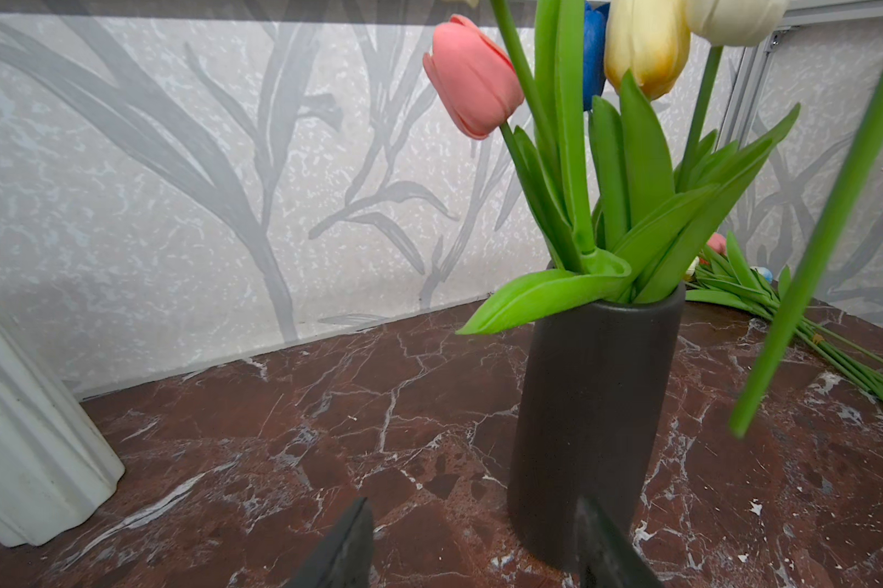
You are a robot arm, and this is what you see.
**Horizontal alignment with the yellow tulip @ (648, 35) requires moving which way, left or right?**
Right.

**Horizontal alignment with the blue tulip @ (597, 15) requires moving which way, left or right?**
Right.

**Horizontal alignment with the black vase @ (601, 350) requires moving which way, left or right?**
Right.

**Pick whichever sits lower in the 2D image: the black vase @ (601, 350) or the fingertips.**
The fingertips.

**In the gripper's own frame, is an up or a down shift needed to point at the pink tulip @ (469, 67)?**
Up.

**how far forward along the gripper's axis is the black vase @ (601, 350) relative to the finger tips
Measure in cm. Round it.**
9 cm.

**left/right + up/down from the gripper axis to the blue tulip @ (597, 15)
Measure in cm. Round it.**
Right by 6 cm; up by 12 cm.

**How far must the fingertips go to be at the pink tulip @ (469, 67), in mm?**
161 mm.

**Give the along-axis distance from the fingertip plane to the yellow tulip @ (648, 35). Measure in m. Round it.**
0.12 m.

